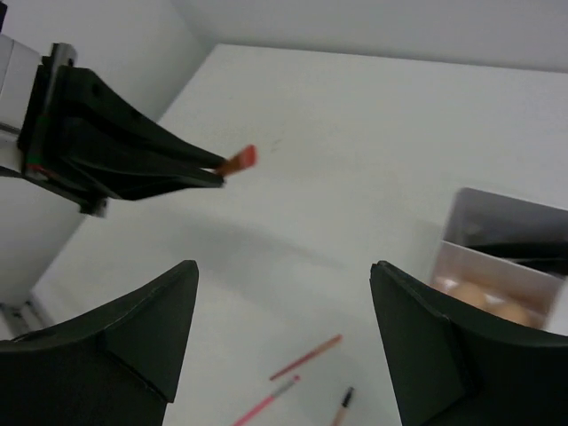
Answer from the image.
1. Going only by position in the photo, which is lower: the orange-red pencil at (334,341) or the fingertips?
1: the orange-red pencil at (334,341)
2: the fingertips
1
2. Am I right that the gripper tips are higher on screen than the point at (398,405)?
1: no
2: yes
2
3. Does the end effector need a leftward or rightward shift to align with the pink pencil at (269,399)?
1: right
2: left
2
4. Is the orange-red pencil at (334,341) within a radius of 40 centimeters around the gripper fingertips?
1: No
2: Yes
2
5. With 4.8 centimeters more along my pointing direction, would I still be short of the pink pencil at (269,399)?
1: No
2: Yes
1
